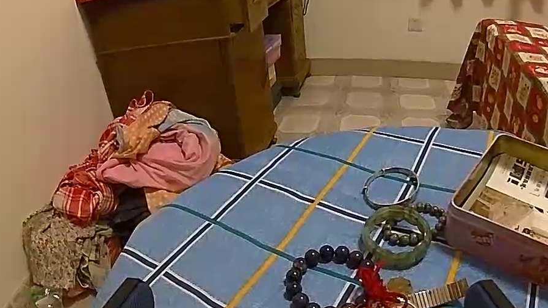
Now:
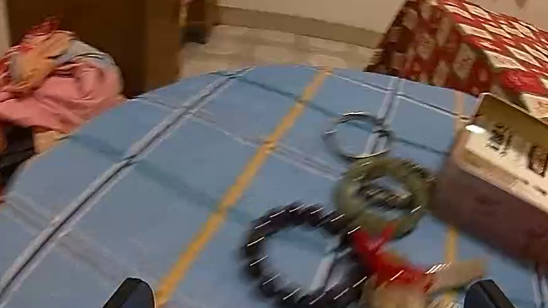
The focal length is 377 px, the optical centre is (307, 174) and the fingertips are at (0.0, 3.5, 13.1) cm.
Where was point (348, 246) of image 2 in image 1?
[359, 276]
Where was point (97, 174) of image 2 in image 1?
[189, 232]
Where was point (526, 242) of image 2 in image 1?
[520, 265]
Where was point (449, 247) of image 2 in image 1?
[450, 271]
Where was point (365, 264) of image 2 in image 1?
[367, 290]
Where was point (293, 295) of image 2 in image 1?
out of view
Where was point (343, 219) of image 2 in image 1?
[360, 256]
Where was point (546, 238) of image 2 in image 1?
[535, 262]
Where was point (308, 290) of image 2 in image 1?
[329, 305]
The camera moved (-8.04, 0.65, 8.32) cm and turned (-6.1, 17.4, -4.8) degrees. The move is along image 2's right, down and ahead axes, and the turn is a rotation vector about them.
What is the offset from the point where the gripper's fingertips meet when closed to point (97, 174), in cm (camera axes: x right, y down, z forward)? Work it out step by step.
In image 1: (189, 232)
Lens distortion: too large to triangulate
Depth ≈ 23.0 cm
Right of the camera ≈ -14.4 cm
Down from the camera ≈ 0.0 cm
From the fingertips = (right, down, depth) - fingertips = (-14.4, 0.0, 23.0) - (0.0, 3.5, 13.1) = (-14.4, -3.5, 9.9) cm
Would closing now pinch that exact spot? no
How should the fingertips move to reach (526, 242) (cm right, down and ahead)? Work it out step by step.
In image 1: (520, 265)
Lens distortion: noticeable, but triangulation still works here
Without the rotation = (520, 265) rotated by (6.1, -17.4, 4.8) degrees = (380, 227)
Shift in x = 380 - 526 = -146 px
Pixels from centre = 380 - 307 = 73 px
Depth = (focal length · move right - pixels from centre · move ahead) / shift = (377 · (-8.04) - 73 · 8.32) / (-146) = (-3031.08 - 607.36) / (-146) = -3638.44 / (-146) = 24.9 cm
Right of the camera ≈ 16.7 cm
Down from the camera ≈ 5.2 cm
From the fingertips = (right, down, depth) - fingertips = (16.7, 5.2, 24.9) - (0.0, 3.5, 13.1) = (16.7, 1.7, 11.8) cm
Would closing now pinch that exact spot? no
